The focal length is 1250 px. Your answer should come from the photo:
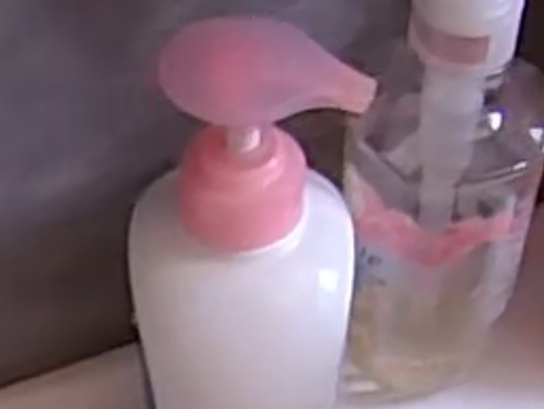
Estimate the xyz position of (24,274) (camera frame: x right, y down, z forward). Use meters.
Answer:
(-0.084, 0.024, 0.436)

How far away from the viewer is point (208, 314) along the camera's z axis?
36.2 cm

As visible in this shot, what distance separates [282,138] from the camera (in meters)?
0.36

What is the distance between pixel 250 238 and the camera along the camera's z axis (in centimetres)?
35.9

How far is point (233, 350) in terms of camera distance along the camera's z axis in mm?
363

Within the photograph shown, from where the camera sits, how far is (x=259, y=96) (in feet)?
1.09

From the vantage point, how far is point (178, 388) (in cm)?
36.9

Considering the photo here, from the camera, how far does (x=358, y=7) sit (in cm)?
41.6

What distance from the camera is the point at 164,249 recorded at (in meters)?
0.37

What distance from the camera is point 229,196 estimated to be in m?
0.36
